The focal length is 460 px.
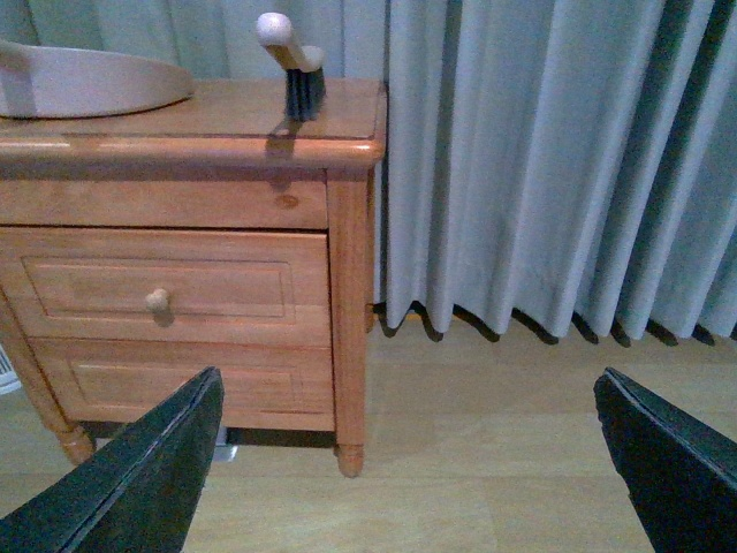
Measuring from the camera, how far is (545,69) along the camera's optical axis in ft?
2.216

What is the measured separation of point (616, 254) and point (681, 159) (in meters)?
0.182

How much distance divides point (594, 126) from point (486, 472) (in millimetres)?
574

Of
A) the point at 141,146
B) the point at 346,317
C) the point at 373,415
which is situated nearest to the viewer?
the point at 141,146

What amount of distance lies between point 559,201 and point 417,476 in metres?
0.527

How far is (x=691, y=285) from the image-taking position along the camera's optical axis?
2.802ft

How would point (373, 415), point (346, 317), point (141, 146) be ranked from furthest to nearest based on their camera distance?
point (373, 415)
point (346, 317)
point (141, 146)

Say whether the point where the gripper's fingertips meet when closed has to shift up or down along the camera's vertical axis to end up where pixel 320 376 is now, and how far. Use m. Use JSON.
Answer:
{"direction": "down", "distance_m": 0.095}

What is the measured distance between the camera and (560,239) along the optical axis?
836mm

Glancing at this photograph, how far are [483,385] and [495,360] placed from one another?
0.081m

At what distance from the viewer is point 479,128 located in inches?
29.96

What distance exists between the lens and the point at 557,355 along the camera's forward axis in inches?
36.98

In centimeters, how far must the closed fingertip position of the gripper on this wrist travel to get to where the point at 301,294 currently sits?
42.0

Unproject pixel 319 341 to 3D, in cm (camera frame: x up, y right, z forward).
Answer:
(-7.1, -5.8, 54.5)

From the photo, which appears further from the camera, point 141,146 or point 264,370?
point 264,370

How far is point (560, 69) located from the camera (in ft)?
2.253

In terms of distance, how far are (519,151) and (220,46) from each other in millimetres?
518

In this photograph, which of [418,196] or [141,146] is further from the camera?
[418,196]

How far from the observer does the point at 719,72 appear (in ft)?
2.211

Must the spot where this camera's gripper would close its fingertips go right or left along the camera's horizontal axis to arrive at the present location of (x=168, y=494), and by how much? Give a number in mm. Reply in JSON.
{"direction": "left", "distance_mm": 43}

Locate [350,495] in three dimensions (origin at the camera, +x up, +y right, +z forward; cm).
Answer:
(-31.2, -2.6, 66.5)

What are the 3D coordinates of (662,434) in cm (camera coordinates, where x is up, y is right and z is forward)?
(-2.7, 5.1, 8.0)

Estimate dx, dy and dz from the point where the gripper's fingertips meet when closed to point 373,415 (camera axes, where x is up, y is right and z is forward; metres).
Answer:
(-0.211, 0.001, 0.704)

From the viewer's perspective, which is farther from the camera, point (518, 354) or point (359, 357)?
point (518, 354)

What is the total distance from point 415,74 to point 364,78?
0.084 metres

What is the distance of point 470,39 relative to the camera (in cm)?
66.8

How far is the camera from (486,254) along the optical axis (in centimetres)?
87.8
